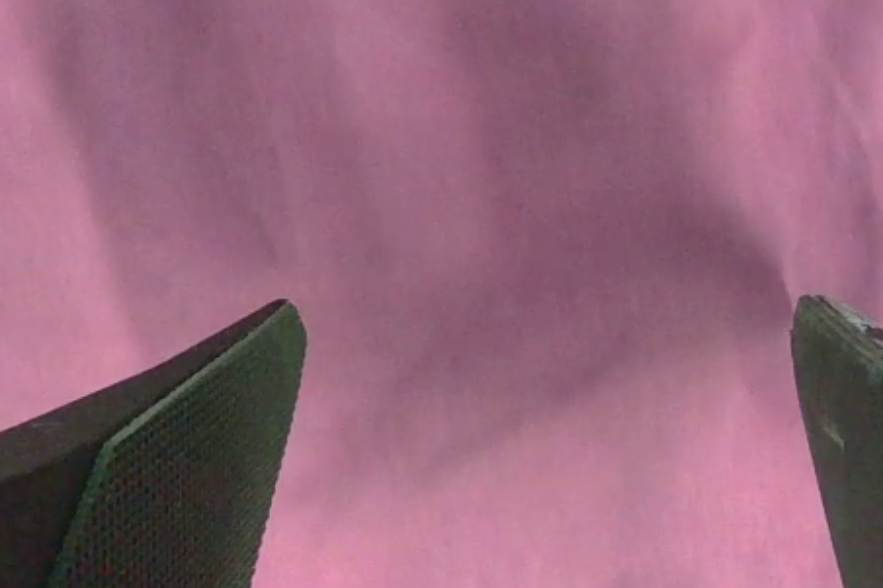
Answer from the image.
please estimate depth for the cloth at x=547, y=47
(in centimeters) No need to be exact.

15cm.

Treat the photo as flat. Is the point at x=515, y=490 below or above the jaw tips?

Below.

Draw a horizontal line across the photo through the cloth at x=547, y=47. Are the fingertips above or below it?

Below.

